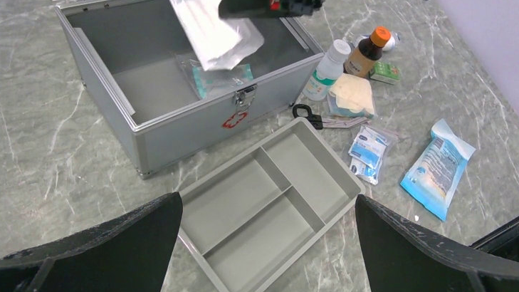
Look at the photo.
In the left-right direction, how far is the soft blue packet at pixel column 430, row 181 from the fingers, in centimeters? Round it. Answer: right by 25 centimeters
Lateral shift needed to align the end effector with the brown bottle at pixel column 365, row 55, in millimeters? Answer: right by 146 millimeters
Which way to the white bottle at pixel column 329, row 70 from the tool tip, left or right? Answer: right
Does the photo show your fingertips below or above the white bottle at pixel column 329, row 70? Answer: below
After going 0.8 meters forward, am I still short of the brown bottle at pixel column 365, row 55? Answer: no
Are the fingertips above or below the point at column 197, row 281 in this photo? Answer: above
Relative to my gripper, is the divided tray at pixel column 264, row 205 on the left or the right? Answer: left
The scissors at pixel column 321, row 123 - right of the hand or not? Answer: yes
